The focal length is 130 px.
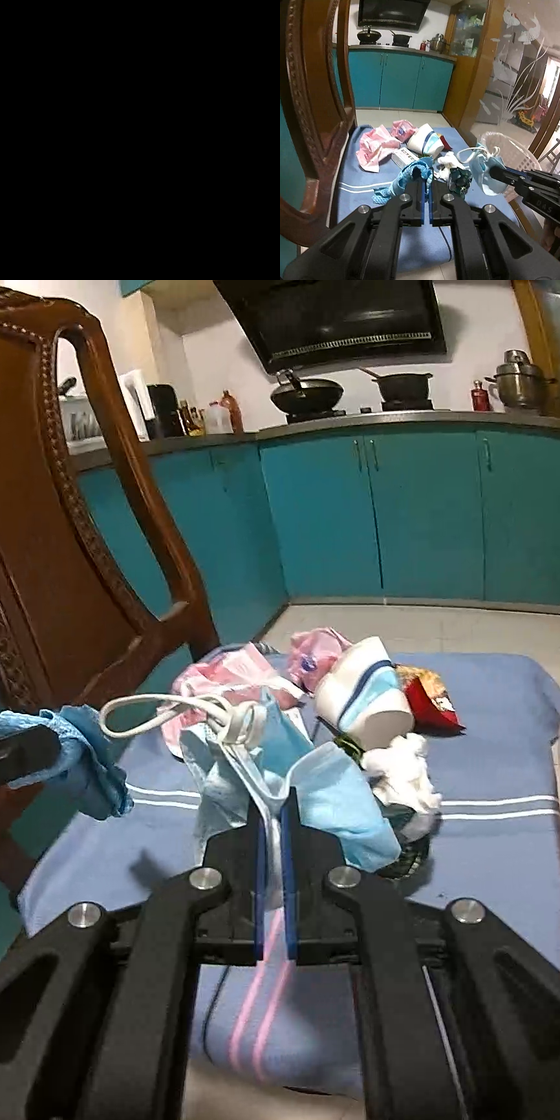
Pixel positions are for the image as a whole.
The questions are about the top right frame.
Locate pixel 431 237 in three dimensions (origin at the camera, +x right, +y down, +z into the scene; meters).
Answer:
(0.019, 0.179, 0.193)

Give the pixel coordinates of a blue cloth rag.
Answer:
[406,178]

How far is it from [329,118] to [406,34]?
1889mm

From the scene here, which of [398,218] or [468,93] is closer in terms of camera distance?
[398,218]

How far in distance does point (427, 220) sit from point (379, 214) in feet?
0.64

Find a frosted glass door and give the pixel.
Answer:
(527, 81)

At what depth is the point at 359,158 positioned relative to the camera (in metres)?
0.29

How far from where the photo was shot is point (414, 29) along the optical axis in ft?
4.62

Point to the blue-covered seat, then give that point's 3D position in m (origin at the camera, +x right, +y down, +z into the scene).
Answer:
(361, 181), at (-0.134, 0.094, 0.273)

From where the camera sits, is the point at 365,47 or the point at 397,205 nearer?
the point at 397,205

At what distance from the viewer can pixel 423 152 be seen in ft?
1.18

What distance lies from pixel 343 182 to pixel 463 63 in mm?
1554

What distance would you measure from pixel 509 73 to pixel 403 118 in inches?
45.84

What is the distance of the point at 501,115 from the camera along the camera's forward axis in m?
0.83

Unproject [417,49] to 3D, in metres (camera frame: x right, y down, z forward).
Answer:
(-0.046, -1.311, 1.586)

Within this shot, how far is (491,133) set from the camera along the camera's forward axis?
46.8 centimetres

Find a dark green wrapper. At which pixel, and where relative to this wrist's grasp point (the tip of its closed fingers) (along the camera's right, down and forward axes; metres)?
(458,178), offset (0.072, 0.045, 0.119)

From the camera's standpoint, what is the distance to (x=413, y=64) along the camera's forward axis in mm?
1318

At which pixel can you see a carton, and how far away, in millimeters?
(404, 158), 330 millimeters

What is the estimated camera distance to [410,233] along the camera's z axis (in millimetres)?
195

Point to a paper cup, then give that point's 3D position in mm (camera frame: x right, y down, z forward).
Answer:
[426,142], at (18, 7, 370)

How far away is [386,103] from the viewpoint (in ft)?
5.02
